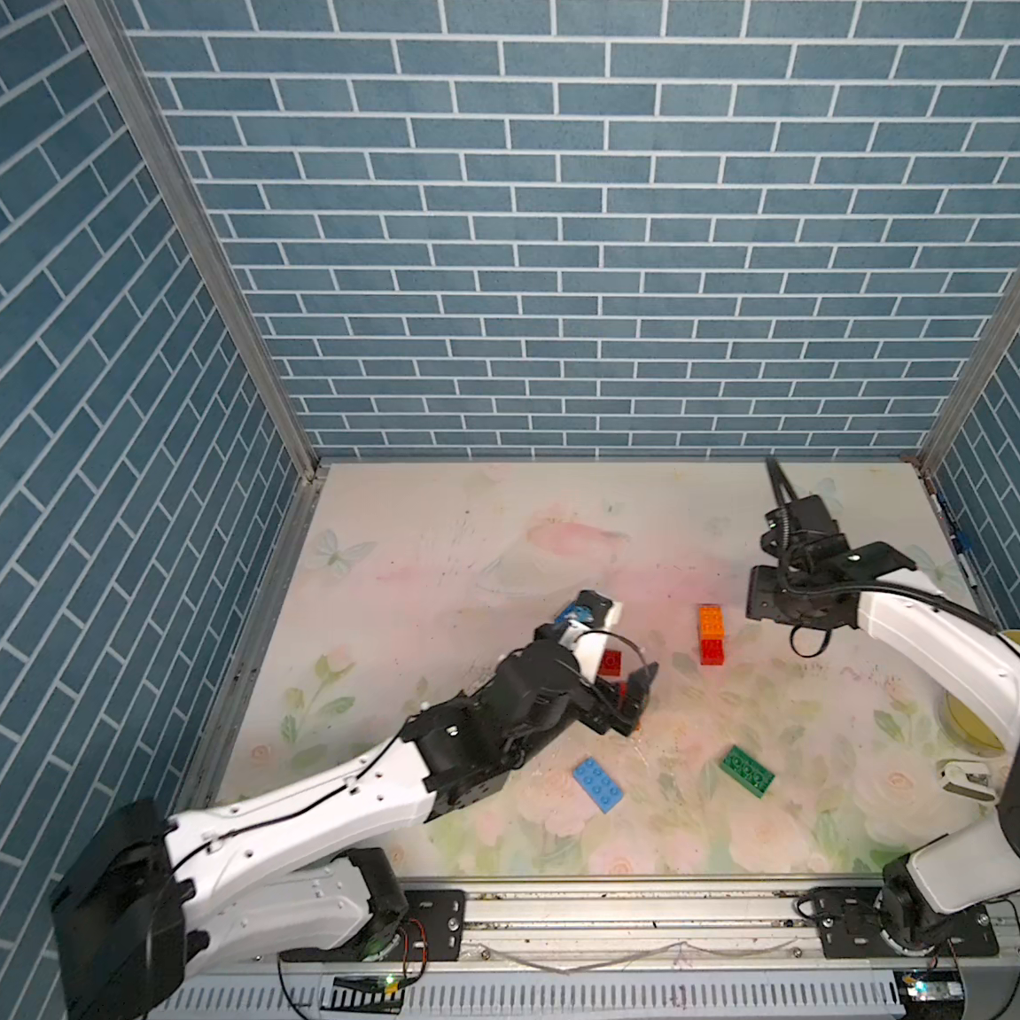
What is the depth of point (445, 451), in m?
1.26
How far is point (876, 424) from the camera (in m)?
1.21
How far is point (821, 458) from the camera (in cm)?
127.0
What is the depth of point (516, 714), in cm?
55.7
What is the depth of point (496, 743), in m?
0.57
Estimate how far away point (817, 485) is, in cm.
121.3
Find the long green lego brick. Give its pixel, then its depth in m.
(758, 779), 0.851 m
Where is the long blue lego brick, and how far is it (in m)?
(589, 774), 0.853 m
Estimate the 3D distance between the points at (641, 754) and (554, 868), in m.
0.18
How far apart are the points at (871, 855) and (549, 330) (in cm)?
86.8
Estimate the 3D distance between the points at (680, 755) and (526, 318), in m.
0.69
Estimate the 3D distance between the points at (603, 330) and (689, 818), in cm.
72.6
